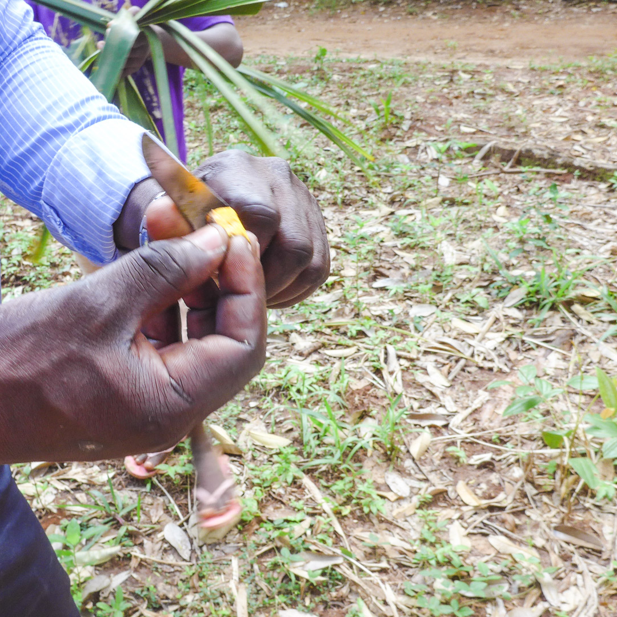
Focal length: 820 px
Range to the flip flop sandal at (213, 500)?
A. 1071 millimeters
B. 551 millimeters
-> A
